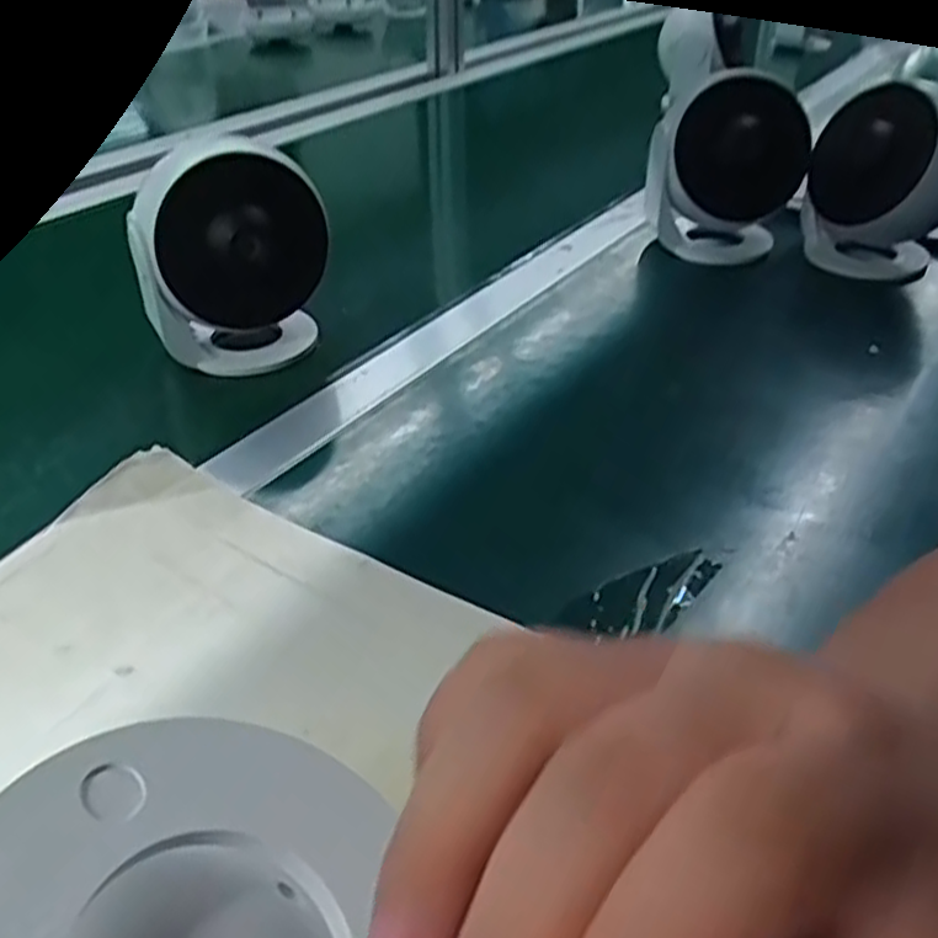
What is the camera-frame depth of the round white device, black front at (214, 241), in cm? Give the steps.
Opposite edges: (226, 136), (226, 377)
Real span across the line of sight ≈ 15.1 cm
Span in the image = 377 - 136 = 241 px
Focal length ≈ 870 px
Distance from the camera = focal length × real span / span in the image = 870 × 15.1 / 241 = 54.5 cm
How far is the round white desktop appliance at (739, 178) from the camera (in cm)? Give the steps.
Opposite edges: (728, 68), (728, 266)
Real span across the line of sight ≈ 16.2 cm
Span in the image = 266 - 68 = 198 px
Distance from the camera = focal length × real span / span in the image = 870 × 16.2 / 198 = 71.2 cm
